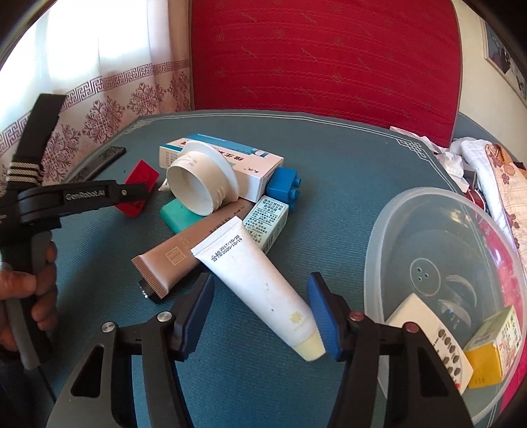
(1) A scanner reads this picture one horizontal line at a time, beginning with the top line. Which of the blue building block @ (282, 186) or the white tube @ (229, 252) does it reach first?
Solution: the blue building block
(2) Explaining to a person looking back at the camera: is the blue building block @ (282, 186) on their right or left relative to the brown tube @ (163, 265)?
Solution: left
